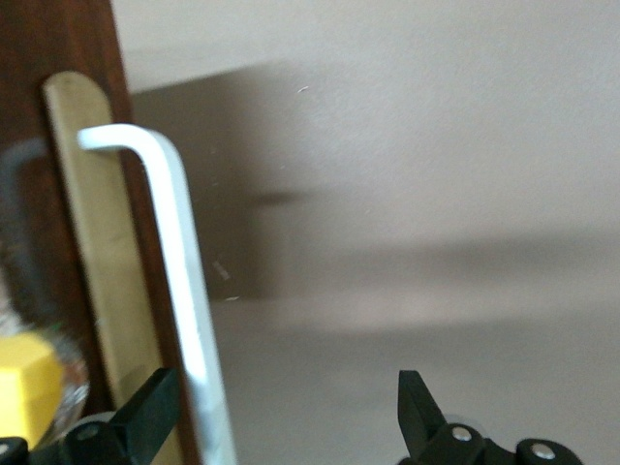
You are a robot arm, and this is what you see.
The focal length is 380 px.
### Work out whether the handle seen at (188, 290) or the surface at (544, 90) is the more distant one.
The surface at (544, 90)

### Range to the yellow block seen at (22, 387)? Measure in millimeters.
122 mm

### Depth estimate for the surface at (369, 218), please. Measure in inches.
10.6 in

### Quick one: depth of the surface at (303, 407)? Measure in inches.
12.1 in

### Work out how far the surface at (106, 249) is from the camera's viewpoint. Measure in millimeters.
149 mm

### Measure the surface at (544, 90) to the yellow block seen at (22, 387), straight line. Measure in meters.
0.300 m

